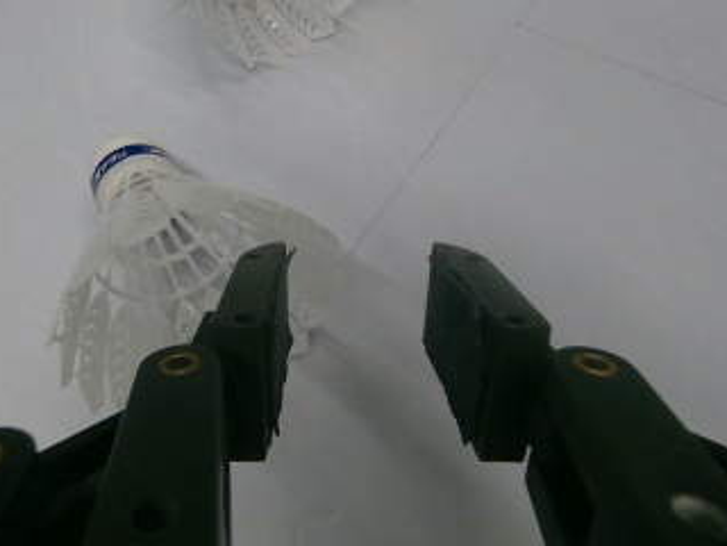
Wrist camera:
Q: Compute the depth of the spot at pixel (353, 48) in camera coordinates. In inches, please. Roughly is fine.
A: 7 in
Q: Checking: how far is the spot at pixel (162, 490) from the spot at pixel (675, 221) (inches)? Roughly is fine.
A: 6 in
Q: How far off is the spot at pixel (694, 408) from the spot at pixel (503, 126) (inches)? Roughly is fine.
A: 4 in
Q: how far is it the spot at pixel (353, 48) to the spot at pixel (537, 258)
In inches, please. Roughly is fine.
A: 4 in
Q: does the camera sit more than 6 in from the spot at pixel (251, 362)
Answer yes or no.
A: no
